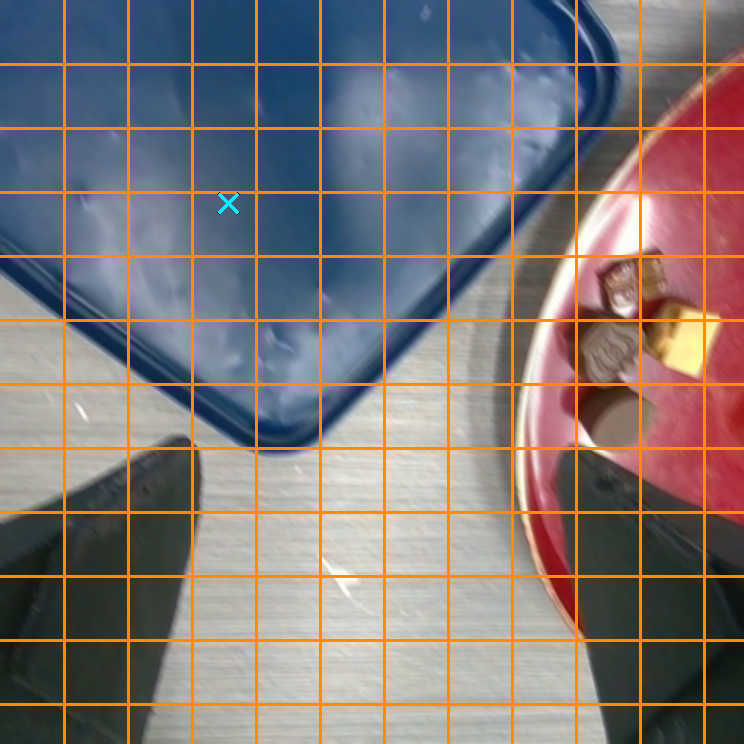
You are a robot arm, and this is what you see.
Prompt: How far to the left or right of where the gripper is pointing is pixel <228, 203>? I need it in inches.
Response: For pixel <228, 203>: 2.0 in to the left.

